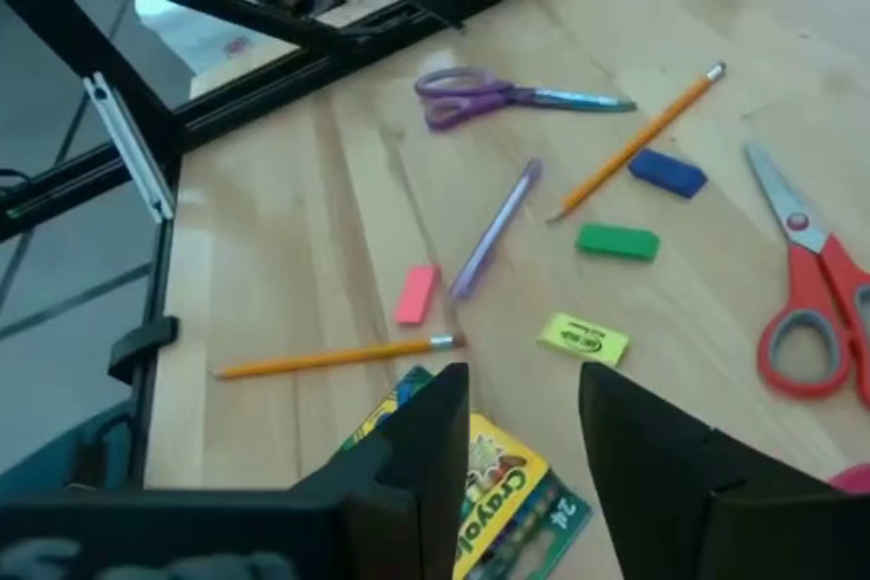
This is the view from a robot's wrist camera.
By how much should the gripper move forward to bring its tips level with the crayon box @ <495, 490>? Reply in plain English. Looking down the gripper's axis, the fingertips are behind the crayon box @ <495, 490> by 0.095 meters.
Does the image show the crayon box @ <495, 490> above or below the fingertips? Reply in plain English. The crayon box @ <495, 490> appears below the fingertips in the image.
